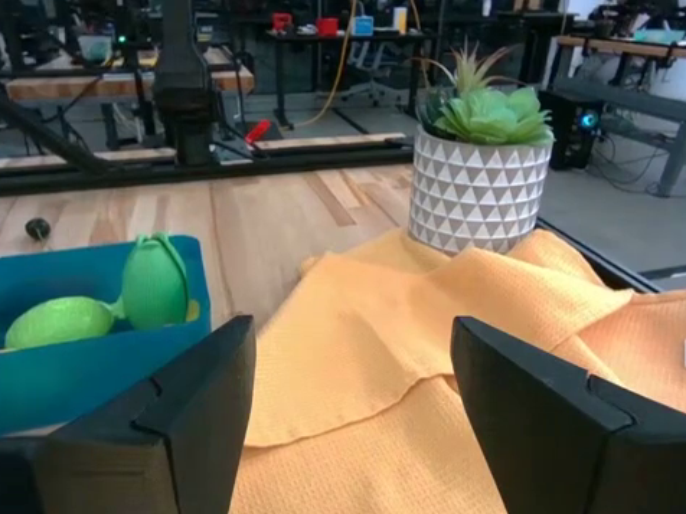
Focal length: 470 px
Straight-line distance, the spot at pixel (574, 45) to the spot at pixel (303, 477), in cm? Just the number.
397
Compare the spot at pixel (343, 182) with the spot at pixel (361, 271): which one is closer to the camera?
spot at pixel (361, 271)
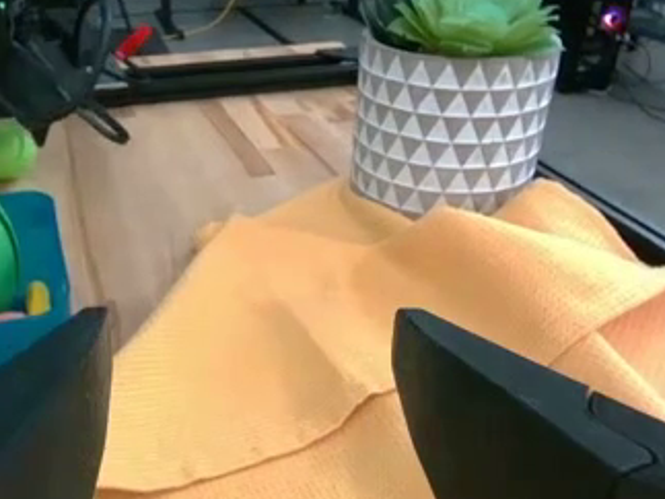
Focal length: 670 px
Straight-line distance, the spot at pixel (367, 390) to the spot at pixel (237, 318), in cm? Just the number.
8
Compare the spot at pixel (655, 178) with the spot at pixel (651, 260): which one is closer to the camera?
spot at pixel (651, 260)
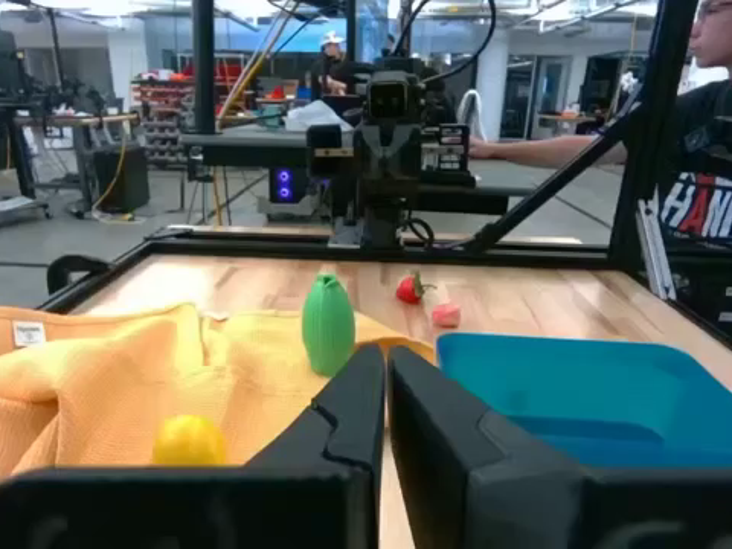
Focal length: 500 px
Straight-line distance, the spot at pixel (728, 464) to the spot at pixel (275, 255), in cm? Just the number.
59
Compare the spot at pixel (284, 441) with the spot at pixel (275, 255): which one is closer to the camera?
spot at pixel (284, 441)
